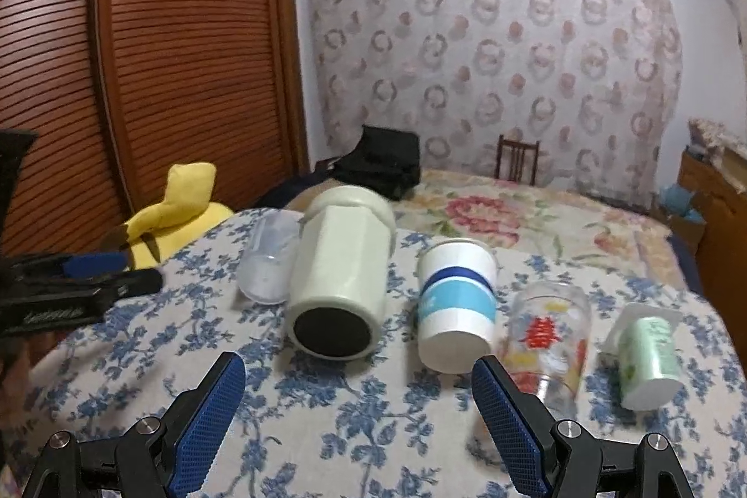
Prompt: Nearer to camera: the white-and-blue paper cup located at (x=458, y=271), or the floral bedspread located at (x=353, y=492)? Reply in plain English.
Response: The floral bedspread, by the look of it.

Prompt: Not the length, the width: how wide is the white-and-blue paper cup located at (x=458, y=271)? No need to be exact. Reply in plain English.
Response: 55 mm

